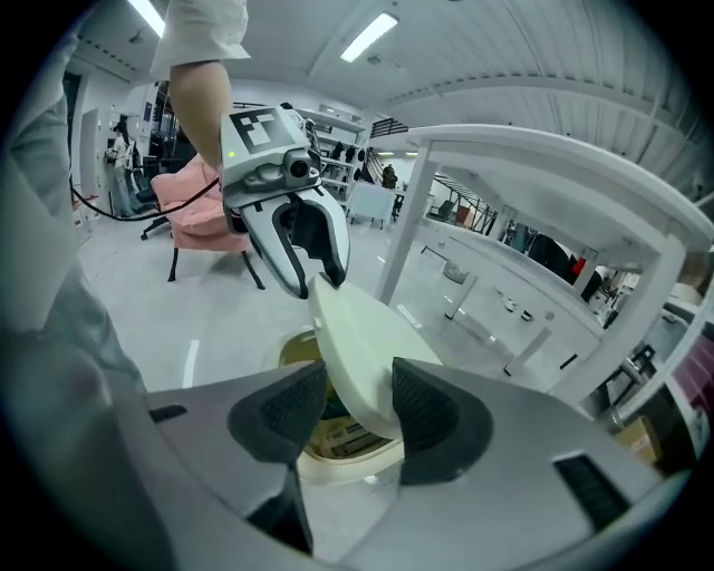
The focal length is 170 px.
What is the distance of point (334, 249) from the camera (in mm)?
163

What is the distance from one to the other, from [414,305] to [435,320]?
181mm

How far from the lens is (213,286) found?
2.590 ft

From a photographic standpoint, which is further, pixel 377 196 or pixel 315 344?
pixel 377 196

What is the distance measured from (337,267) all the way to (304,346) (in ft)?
0.549

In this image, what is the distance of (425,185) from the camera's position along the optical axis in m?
0.369

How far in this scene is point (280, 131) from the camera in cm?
13.3

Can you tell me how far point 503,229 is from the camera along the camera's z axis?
28.79 inches

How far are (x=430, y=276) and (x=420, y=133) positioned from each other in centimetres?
148.7

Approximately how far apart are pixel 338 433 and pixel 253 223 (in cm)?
47.0

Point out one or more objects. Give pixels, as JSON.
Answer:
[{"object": "trash bin", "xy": [334, 458]}]

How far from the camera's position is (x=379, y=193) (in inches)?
95.83

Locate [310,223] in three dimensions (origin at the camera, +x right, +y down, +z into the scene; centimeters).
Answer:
(-5.8, -6.4, 18.5)

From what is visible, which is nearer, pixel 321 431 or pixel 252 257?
pixel 321 431

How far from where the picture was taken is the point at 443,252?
35.5 centimetres

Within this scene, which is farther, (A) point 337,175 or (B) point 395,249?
(A) point 337,175

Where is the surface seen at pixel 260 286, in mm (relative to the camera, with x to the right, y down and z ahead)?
(-577, 41, 880)

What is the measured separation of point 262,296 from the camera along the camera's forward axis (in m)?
0.844
